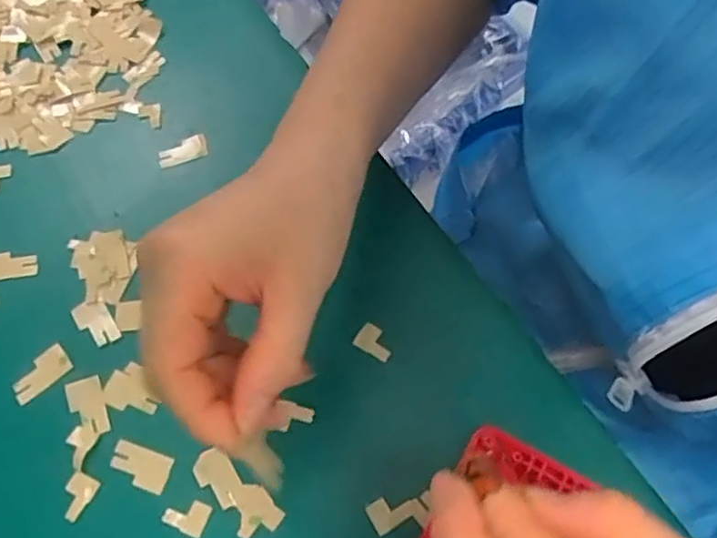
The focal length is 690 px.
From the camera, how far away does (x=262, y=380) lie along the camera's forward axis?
0.24 metres

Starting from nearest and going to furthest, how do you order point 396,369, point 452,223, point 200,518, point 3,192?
1. point 200,518
2. point 396,369
3. point 3,192
4. point 452,223

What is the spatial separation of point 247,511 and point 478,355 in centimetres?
12.8

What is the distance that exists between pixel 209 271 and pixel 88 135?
21.3 cm

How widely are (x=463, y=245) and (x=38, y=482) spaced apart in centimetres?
26.0

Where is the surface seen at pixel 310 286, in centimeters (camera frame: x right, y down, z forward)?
(-1.7, 0.6, 24.5)

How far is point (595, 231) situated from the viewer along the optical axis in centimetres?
26.4

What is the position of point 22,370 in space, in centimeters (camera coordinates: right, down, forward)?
(-16.0, 4.8, 33.0)

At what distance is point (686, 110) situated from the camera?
236mm

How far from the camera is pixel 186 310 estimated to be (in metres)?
0.22

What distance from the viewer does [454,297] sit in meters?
0.34

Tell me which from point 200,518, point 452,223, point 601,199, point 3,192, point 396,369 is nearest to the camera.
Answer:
point 601,199

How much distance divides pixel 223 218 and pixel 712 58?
17.1cm

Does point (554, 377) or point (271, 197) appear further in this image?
point (554, 377)

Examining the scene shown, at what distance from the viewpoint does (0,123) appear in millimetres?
393

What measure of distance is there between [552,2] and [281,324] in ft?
0.54

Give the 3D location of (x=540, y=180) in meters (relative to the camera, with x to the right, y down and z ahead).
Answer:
(0.078, -0.038, 0.293)

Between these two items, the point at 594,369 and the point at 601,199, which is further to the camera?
the point at 594,369

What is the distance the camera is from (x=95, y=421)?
316mm

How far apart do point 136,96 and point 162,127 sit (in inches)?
1.11

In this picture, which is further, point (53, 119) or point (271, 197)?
point (53, 119)

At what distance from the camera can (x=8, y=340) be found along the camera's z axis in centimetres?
33.7

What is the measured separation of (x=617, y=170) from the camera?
26.4 cm
